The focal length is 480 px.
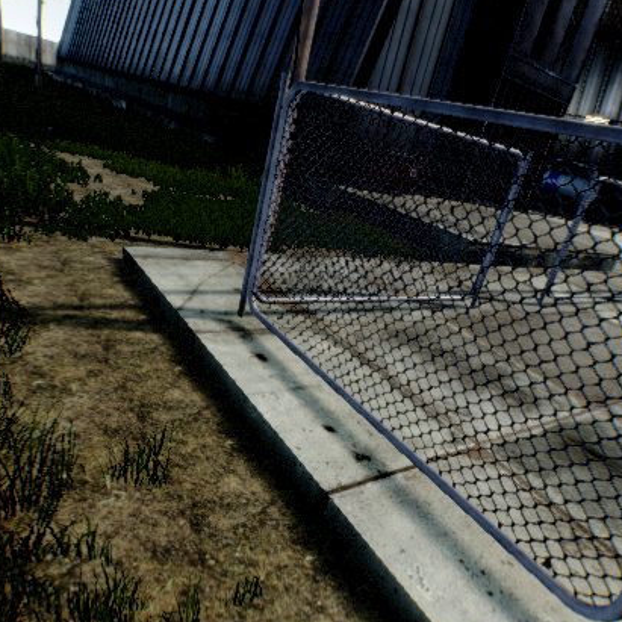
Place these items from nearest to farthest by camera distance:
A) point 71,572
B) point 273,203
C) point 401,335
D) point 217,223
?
point 71,572 < point 273,203 < point 401,335 < point 217,223

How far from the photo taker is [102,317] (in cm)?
454

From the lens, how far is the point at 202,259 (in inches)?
245

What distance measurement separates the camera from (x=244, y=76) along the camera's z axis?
1846 cm

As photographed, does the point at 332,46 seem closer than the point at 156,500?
No

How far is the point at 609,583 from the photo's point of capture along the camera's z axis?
8.51 ft

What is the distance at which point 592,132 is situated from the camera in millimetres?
2087

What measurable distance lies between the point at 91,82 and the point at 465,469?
4221 cm

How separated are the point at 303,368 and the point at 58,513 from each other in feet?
6.97

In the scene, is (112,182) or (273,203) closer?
(273,203)

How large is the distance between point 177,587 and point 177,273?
3.86m

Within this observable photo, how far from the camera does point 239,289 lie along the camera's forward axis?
552 centimetres

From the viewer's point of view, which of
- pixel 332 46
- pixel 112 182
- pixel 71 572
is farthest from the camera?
pixel 332 46

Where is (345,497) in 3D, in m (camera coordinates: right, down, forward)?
(0.20, 1.08, 2.77)

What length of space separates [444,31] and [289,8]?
5497mm

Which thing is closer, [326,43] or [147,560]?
[147,560]

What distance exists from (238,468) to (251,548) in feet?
2.01

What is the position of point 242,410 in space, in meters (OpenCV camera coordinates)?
(-0.50, 0.74, 3.58)

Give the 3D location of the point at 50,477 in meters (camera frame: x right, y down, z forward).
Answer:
(-1.31, 0.84, 2.45)

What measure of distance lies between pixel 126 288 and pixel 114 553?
136 inches

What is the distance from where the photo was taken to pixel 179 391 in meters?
3.70

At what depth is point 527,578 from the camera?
2498 mm

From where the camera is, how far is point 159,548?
2.39 meters
